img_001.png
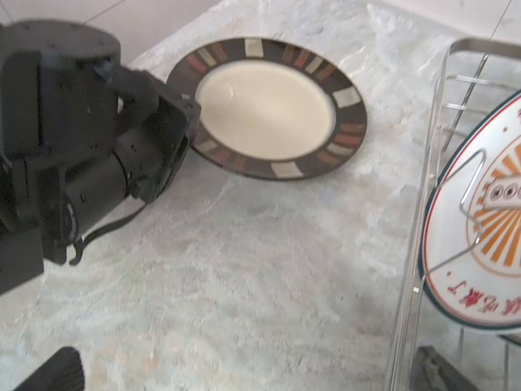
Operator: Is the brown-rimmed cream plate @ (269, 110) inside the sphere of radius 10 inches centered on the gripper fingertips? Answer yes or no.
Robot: No
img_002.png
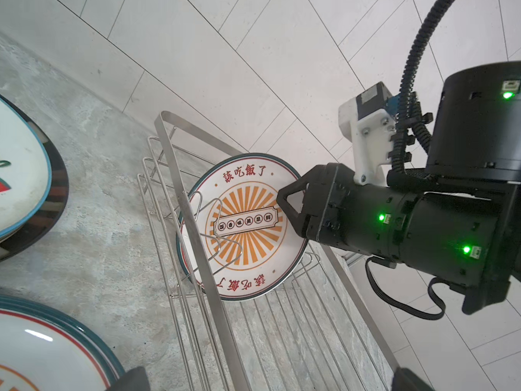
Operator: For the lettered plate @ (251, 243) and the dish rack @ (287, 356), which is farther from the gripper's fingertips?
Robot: dish rack
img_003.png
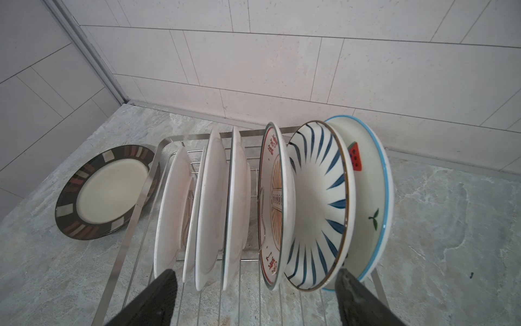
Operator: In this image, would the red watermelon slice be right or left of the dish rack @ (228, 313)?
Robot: right
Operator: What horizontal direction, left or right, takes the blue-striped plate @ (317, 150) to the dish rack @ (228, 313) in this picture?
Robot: left
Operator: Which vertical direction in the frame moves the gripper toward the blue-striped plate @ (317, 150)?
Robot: up
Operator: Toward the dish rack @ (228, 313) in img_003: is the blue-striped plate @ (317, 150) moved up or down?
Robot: down
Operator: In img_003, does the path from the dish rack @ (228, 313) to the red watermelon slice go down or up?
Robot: up
